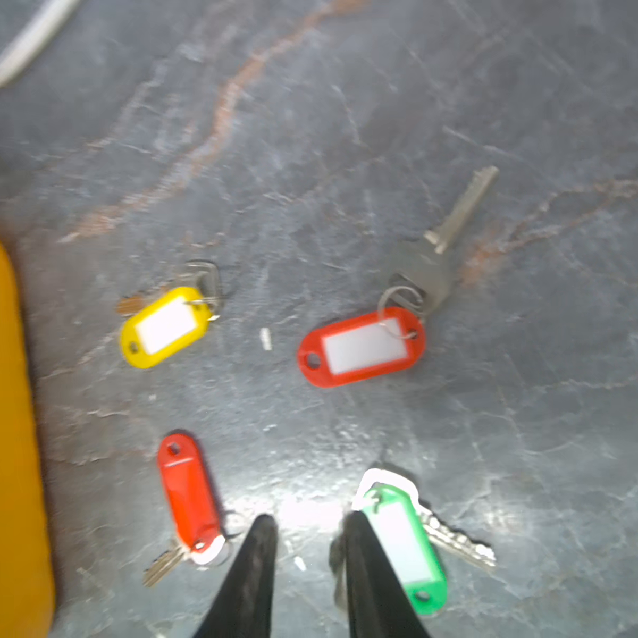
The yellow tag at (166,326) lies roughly 98 millimeters from the fingertips.
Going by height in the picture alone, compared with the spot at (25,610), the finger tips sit higher.
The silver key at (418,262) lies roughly 85 millimeters from the fingertips.
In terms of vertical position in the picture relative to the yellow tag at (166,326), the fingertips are further down.
